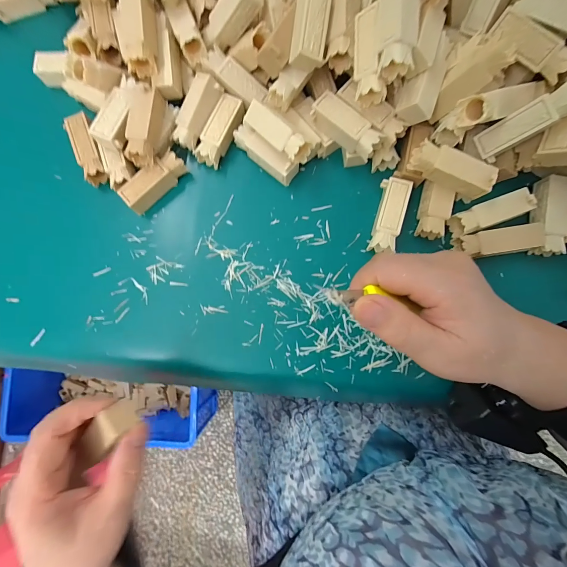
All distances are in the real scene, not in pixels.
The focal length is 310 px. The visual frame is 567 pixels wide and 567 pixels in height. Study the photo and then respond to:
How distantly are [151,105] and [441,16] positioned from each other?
0.233 metres

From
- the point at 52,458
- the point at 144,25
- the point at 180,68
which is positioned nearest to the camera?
the point at 52,458

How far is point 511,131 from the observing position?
223mm

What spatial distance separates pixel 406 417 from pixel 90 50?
17.93 inches

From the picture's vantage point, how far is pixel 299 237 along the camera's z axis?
0.274m

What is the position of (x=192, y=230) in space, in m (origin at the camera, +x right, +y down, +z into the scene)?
(-0.083, -0.048, 0.281)

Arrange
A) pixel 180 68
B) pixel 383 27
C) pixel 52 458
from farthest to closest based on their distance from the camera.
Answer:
1. pixel 180 68
2. pixel 383 27
3. pixel 52 458

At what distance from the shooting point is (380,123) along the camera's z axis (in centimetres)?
24.2

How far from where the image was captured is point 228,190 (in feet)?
0.931

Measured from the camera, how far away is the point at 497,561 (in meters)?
0.156

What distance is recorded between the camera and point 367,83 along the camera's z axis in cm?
22.4

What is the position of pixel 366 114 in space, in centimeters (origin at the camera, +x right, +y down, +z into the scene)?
(6.6, -13.4, 24.4)

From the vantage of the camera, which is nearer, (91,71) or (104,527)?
(104,527)

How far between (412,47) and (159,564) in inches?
53.77

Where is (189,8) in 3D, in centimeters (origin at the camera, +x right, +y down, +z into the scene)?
(-8.0, -23.4, 26.1)

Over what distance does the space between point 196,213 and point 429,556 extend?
28.6cm

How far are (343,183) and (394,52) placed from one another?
9.8 centimetres

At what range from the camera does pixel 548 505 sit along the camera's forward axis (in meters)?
0.174

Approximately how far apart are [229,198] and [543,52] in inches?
10.04

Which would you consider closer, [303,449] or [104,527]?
[104,527]

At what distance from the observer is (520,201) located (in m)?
0.247

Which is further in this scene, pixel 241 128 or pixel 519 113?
pixel 241 128

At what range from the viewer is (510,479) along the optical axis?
0.640ft
